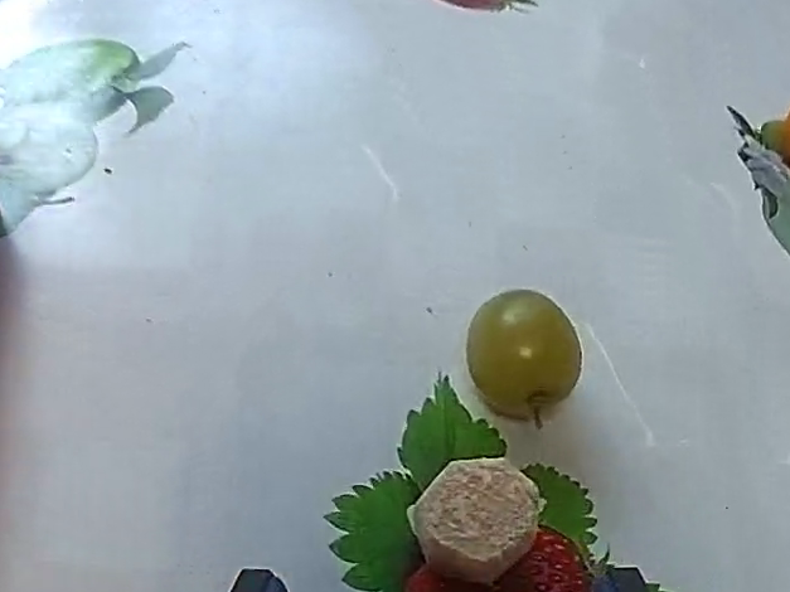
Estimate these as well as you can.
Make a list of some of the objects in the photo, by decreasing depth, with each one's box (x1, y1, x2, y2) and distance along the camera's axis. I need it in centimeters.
green leafy vegetable: [398, 375, 507, 495]; 17.6 cm
green leafy vegetable: [523, 465, 597, 555]; 17.2 cm
green grape: [466, 290, 582, 423]; 16.6 cm

